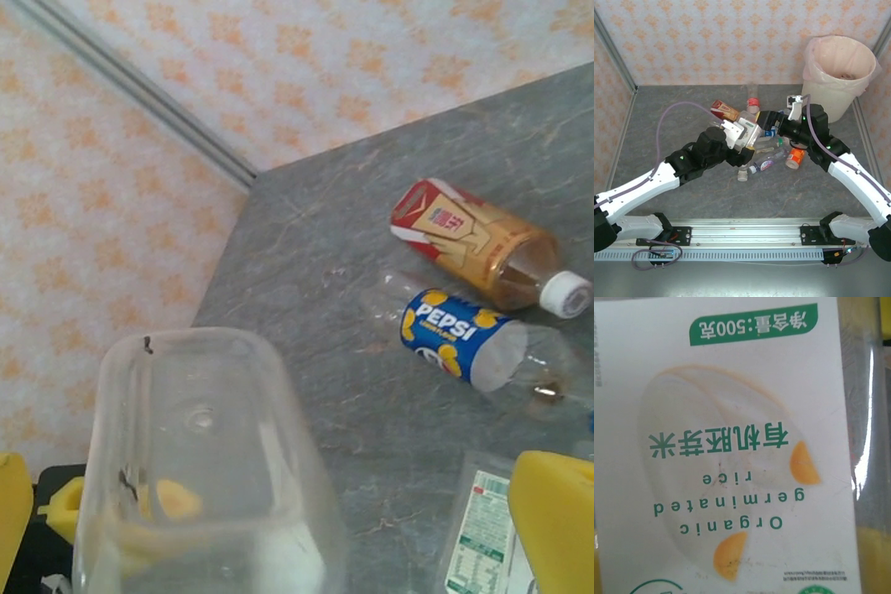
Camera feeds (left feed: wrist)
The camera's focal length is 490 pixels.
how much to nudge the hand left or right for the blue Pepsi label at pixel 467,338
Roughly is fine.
14 cm to the right

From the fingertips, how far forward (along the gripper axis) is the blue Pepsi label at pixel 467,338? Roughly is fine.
about 23 cm

